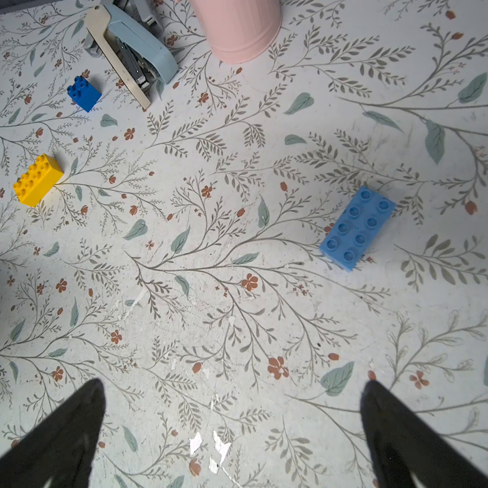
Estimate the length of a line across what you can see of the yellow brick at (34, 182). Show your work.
Physical span ≈ 7.0 cm
Edges: (19, 201), (55, 160)
Span in pixels = √((55 − 19)² + (201 − 160)²) = 55 px
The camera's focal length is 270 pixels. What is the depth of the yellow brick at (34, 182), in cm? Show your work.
Distance = focal length × physical span ÷ span in pixels = 270 × 7.0 ÷ 55 = 34.4 cm
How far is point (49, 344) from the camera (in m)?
0.331
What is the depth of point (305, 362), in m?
0.242
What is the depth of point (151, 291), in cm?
30.3
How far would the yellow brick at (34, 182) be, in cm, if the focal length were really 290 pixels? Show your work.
Distance = focal length × physical span ÷ span in pixels = 290 × 7.0 ÷ 55 = 36.9 cm
